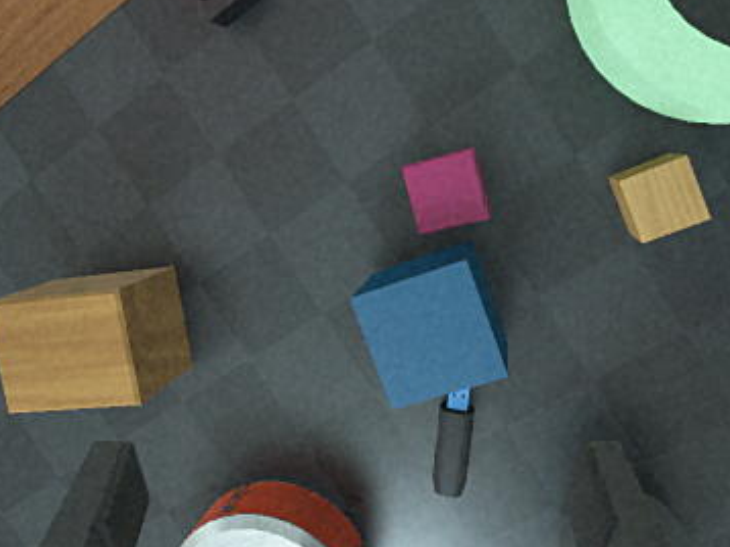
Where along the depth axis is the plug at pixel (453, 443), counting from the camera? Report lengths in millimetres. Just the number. 269
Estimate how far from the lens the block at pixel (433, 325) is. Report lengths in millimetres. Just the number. 229
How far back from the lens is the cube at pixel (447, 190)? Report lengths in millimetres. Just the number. 235
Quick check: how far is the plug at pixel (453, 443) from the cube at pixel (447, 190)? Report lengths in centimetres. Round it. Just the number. 11
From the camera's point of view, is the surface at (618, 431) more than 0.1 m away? Yes.
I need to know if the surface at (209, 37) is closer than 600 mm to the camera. Yes.
